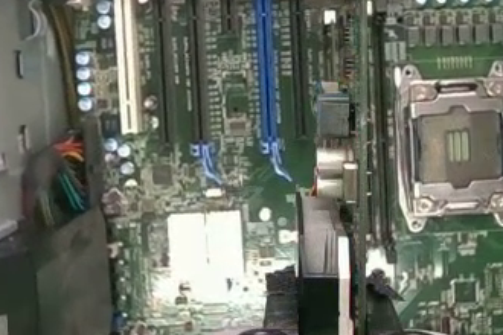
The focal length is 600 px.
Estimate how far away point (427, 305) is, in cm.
37.3
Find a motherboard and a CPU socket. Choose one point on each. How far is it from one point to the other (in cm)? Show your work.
Motherboard: pixel (227, 92), depth ≈ 36.4 cm
CPU socket: pixel (458, 134), depth ≈ 36.7 cm
Difference across the image ≈ 14.3 cm
Depth difference = 36.7 - 36.4 = 0.3 cm
Straight-line distance = sqrt(difference across the image^2 + depth difference^2) = sqrt(14.3^2 + 0.3^2) = 14.3 cm
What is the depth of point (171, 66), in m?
0.362
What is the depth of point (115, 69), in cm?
36.1
